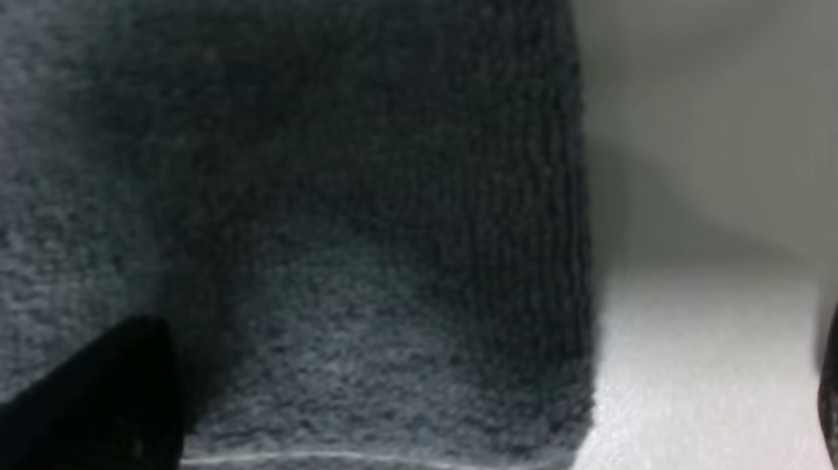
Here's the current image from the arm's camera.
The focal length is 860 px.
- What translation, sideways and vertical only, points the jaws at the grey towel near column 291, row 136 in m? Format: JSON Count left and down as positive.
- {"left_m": 0.026, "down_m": -0.034}
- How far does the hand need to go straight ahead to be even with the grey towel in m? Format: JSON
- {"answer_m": 0.005}
